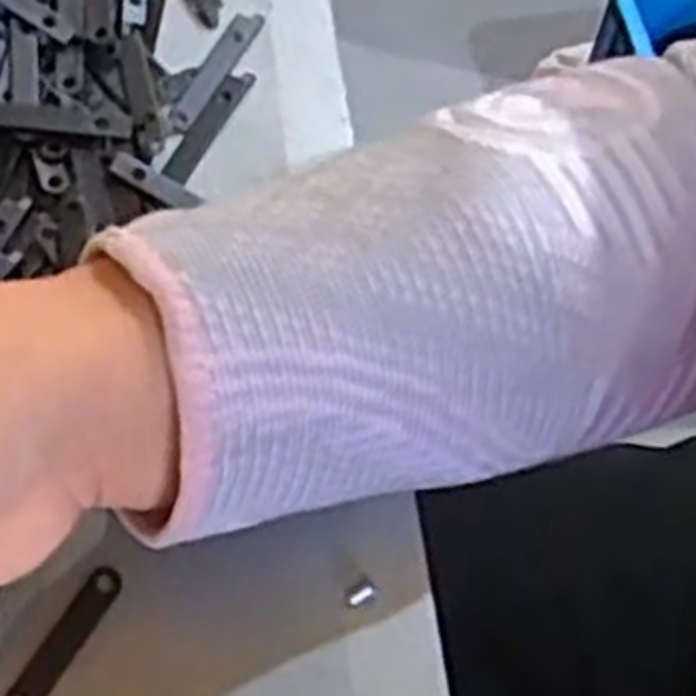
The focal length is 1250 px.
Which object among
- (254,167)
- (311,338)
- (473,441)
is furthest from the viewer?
(254,167)

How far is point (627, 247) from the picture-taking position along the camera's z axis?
315 mm

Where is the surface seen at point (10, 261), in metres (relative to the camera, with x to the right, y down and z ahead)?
(-0.098, -0.025, 0.356)

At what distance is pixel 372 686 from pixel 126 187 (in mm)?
160

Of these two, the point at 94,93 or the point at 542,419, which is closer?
the point at 542,419

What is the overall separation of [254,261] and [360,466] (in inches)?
2.24

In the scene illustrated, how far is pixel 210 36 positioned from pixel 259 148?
49 mm

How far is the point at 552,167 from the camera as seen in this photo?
31.4 cm

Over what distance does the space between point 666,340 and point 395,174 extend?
3.22 inches

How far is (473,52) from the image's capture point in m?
1.501

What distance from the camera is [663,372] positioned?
333 millimetres

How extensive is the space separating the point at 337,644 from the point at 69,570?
7.1 cm

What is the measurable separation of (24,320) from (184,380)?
36 millimetres

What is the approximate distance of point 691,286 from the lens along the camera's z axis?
0.326 meters

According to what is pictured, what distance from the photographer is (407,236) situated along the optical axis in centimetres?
29.3

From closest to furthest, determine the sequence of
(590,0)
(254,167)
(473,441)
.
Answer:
1. (473,441)
2. (254,167)
3. (590,0)

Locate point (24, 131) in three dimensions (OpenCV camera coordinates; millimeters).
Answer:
(-99, -66, 373)

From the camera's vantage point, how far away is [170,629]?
319 millimetres

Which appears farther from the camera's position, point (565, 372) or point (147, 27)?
point (147, 27)

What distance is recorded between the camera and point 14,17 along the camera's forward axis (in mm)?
388

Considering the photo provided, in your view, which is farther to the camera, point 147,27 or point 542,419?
point 147,27

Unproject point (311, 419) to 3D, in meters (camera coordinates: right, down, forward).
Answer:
(-0.008, 0.016, 0.277)

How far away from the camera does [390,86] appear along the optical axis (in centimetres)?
145.0
